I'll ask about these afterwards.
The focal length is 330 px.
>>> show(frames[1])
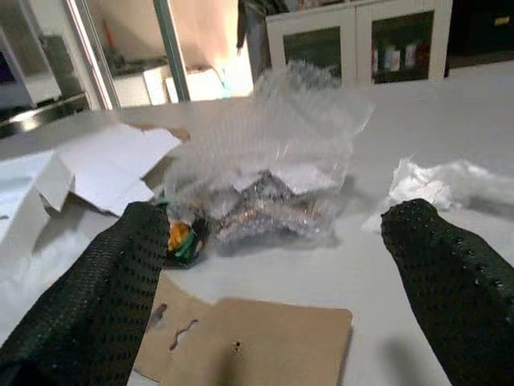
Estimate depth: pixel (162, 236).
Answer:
Relative to the camera, pixel (162, 236) sits at a depth of 9.0 centimetres.
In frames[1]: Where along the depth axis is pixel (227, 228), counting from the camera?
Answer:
Pixel (227, 228) appears at a camera distance of 22.1 centimetres.
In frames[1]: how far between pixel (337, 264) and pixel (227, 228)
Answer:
The 3D distance between pixel (337, 264) and pixel (227, 228) comes to 7.5 centimetres.
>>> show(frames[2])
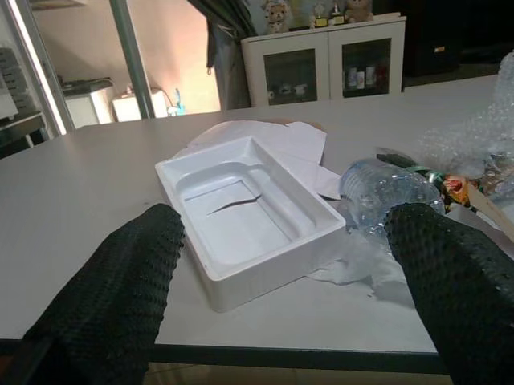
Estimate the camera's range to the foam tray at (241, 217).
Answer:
From the viewpoint of this photo, the foam tray at (241, 217) is 27.0 centimetres away.
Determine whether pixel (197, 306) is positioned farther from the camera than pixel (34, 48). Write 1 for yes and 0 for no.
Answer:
0
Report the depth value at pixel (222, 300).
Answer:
The photo places pixel (222, 300) at a depth of 19.8 centimetres.
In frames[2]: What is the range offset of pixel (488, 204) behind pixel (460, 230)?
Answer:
The depth offset of pixel (488, 204) relative to pixel (460, 230) is 14.7 centimetres.
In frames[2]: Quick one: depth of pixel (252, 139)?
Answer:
Measured from the camera, pixel (252, 139) is 31.9 centimetres away.
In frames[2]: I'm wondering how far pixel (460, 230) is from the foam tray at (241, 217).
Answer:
distance from the foam tray at (241, 217) to pixel (460, 230) is roughly 20.4 centimetres
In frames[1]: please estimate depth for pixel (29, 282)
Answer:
Pixel (29, 282) lies at roughly 21.7 centimetres from the camera.
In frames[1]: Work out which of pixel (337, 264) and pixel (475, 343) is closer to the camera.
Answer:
Comparing how far pixel (337, 264) and pixel (475, 343) are from the camera, the nearer is pixel (475, 343).
